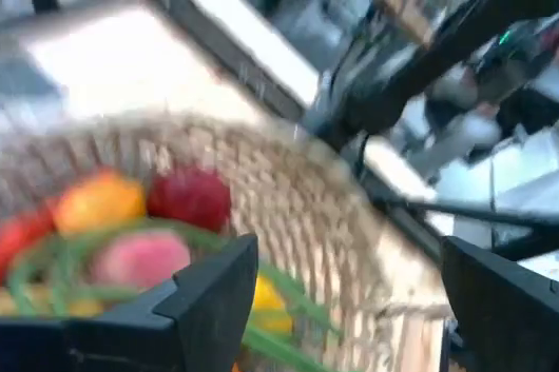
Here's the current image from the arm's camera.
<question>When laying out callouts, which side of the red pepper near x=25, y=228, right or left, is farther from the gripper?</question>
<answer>left</answer>
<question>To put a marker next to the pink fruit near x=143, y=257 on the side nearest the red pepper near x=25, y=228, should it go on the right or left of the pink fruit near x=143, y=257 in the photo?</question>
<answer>left</answer>
